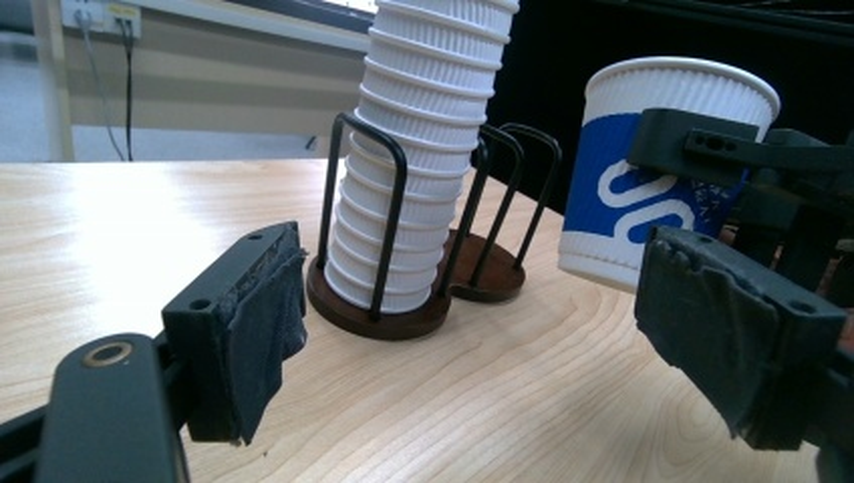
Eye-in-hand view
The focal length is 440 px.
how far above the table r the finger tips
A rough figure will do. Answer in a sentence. I'd estimate 14cm.
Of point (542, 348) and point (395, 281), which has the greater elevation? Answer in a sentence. It's point (395, 281).
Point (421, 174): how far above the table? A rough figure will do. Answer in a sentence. Its height is 11cm.
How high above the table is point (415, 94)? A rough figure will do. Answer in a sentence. It's 15cm up.
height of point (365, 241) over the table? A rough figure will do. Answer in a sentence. It's 6cm up.
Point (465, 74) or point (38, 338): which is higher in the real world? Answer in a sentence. It's point (465, 74).
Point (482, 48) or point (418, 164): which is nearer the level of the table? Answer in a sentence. Point (418, 164) is lower.
